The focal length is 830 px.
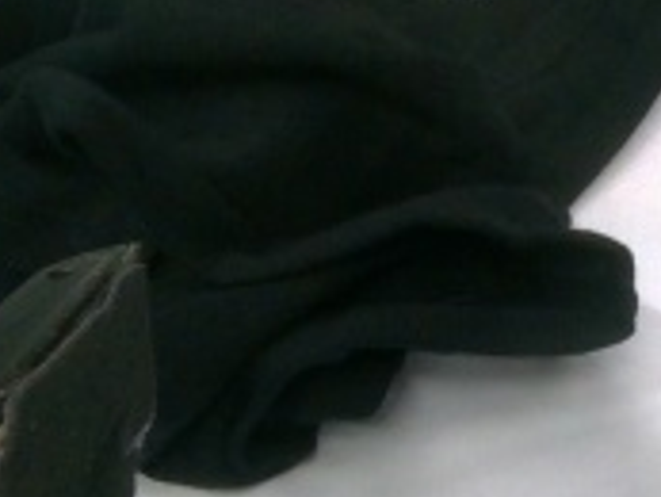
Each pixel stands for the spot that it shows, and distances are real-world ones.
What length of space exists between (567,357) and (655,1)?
142mm

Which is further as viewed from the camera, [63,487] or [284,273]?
[284,273]

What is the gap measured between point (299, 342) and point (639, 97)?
0.142 meters

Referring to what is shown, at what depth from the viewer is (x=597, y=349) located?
0.181 m

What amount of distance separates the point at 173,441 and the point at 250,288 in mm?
40

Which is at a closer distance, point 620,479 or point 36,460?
point 36,460

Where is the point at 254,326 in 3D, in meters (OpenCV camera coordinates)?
(-0.015, 0.016, 0.173)

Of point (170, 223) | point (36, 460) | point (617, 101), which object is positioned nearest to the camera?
point (36, 460)

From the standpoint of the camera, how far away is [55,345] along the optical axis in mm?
76

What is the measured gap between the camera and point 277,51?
0.598 feet

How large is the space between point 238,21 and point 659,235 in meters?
0.125

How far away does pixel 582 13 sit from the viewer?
27.8cm

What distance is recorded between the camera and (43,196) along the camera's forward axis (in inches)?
7.58

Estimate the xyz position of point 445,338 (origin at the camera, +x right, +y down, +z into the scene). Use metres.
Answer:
(0.025, 0.020, 0.180)

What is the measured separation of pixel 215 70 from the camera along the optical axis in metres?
0.183

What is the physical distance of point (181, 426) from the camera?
0.599 feet

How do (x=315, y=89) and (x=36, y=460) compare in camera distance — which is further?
(x=315, y=89)

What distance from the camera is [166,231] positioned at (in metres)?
0.175

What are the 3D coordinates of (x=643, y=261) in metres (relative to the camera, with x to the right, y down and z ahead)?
(0.084, 0.003, 0.216)

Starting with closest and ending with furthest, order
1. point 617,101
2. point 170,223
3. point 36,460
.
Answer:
point 36,460 < point 170,223 < point 617,101

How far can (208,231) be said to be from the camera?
0.578 feet
